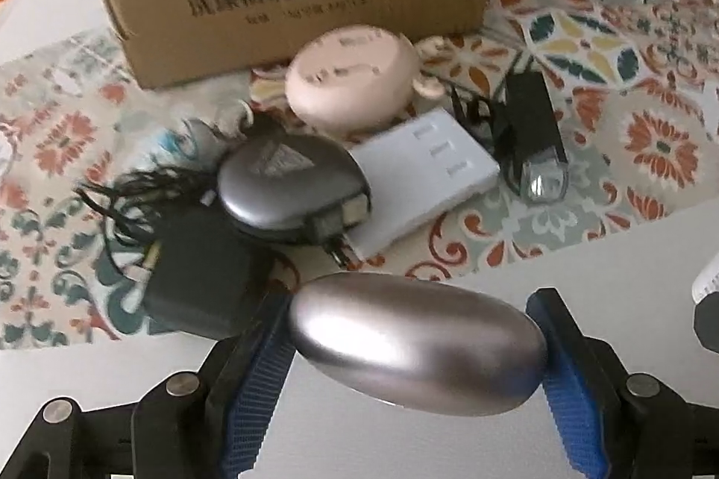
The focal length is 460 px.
> Using only one horizontal arrow key, which one, right or left, walks a crosshair from the black flashlight onto the black charger?
Left.
> If the photo is rotated 90 degrees clockwise, which ends up farther left: the black flashlight or the black charger?
The black charger.
> Dragging the mouse pointer from the black charger to the black flashlight in this image, which way would it move, left or right?
Right.
